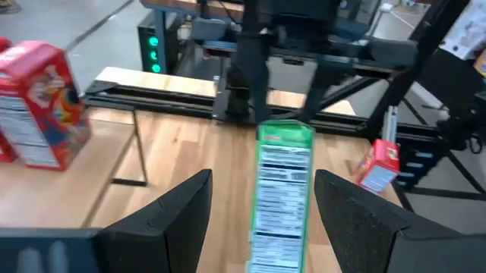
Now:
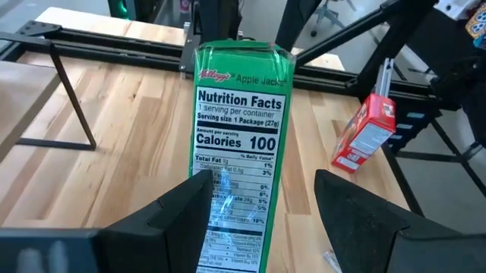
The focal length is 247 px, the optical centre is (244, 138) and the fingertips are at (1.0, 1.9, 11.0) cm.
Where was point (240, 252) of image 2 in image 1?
[287, 252]
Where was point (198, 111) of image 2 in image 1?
[262, 158]
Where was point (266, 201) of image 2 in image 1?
[302, 213]
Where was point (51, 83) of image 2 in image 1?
[130, 138]
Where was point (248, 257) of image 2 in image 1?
[293, 256]
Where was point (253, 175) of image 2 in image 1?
[293, 196]
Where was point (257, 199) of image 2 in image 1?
[296, 212]
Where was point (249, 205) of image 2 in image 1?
[291, 216]
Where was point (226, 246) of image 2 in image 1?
[278, 250]
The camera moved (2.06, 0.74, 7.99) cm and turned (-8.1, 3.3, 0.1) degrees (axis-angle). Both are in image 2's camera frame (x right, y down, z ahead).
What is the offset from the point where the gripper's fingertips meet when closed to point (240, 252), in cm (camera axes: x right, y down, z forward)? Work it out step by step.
Match in image 1: (287, 252)
Lens distortion: small
With the camera's turn undone = (287, 252) rotated by (8.1, -3.3, -0.1) degrees = (271, 211)
Shift in y = 211 − 252 = -41 px
Pixels from centre = 211 − 138 = 73 px
Depth = (focal length × move down − pixels from centre × move ahead) / shift = (247 × 0.74 − 73 × 7.99) / (-41) = (182.78 − 583.27) / (-41) = -400.49 / (-41) = 9.8 cm
Right of the camera = (x − centre x) × depth / focal length = (240 − 244) × 9.8 / 247 = -0.2 cm
Down from the camera = (y − centre y) × depth / focal length = (252 − 138) × 9.8 / 247 = 4.5 cm
From the fingertips = (right, down, depth) − fingertips = (-0.2, 4.5, 9.8) − (1.0, 1.9, 11.0) = (-1.2, 2.6, -1.2) cm
Would closing now pinch that exact spot? no
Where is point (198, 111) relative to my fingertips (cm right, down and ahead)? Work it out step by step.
Match in image 1: (262, 158)
Lens distortion: small
With the camera's turn undone = (262, 158) rotated by (8.1, -3.3, -0.1) degrees = (248, 123)
Shift in x = 248 − 198 = 50 px
Pixels from centre = 248 − 244 = 4 px
Depth = (focal length × move right − pixels from centre × move ahead) / shift = (247 × 2.06 − 4 × 7.99) / 50 = (508.82 − 31.96) / 50 = 476.86 / 50 = 9.5 cm
Right of the camera = (x − centre x) × depth / focal length = (198 − 244) × 9.5 / 247 = -1.8 cm
Down from the camera = (y − centre y) × depth / focal length = (111 − 138) × 9.5 / 247 = -1.0 cm
From the fingertips = (right, down, depth) − fingertips = (-1.8, -1.0, 9.5) − (1.0, 1.9, 11.0) = (-2.8, -2.9, -1.5) cm
Would closing now pinch that exact spot? no
